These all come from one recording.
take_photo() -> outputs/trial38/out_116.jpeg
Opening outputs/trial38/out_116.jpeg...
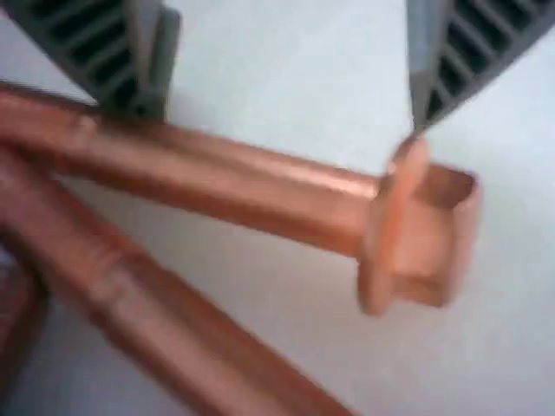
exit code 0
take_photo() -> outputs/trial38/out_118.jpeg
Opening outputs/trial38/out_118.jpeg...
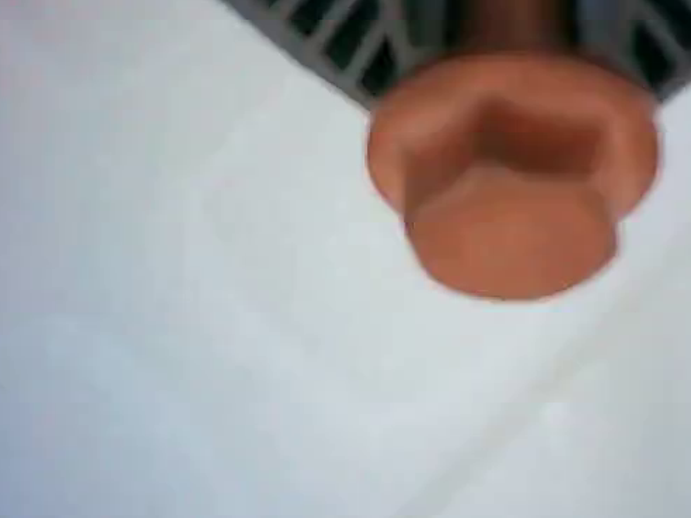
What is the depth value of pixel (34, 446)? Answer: About 0.224 metres
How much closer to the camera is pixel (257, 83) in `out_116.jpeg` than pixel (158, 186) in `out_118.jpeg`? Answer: 0.082 metres
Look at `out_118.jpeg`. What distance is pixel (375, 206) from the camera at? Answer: About 0.210 metres
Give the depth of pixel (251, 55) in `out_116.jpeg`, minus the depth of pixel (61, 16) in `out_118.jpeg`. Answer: -0.073 metres
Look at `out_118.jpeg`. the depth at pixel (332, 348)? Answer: About 0.220 metres
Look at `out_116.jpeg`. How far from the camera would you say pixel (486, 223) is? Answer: About 0.135 metres
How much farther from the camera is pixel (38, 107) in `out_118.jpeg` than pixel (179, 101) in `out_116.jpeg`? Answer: 0.069 metres
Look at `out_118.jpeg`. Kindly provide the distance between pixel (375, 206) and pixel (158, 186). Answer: About 0.070 metres
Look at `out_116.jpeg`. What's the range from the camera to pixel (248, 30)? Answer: About 0.117 metres
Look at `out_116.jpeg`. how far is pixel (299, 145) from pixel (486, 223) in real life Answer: About 0.069 metres
